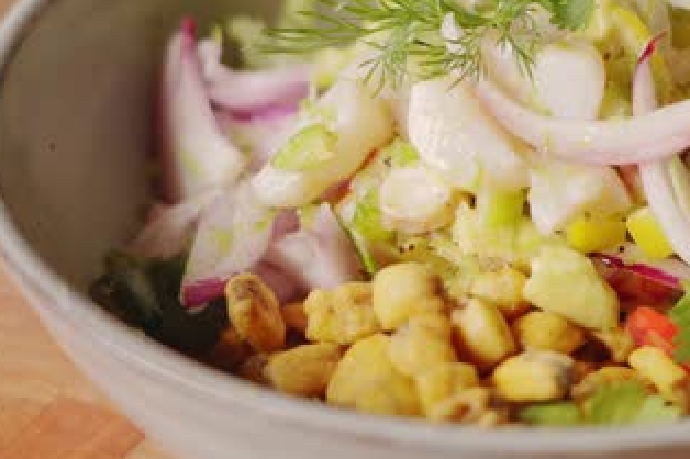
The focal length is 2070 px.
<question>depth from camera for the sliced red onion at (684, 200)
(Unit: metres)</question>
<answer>0.330 metres.</answer>
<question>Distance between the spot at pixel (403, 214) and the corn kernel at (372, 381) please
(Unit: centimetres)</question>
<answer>3.9 centimetres.</answer>
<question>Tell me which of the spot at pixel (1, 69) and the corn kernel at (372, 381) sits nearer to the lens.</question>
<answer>The corn kernel at (372, 381).</answer>
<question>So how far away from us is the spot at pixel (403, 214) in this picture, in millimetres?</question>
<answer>342 millimetres.</answer>
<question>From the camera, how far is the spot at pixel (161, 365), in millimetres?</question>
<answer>292 millimetres.</answer>
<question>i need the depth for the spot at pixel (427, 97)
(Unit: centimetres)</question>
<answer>33.6 centimetres.</answer>
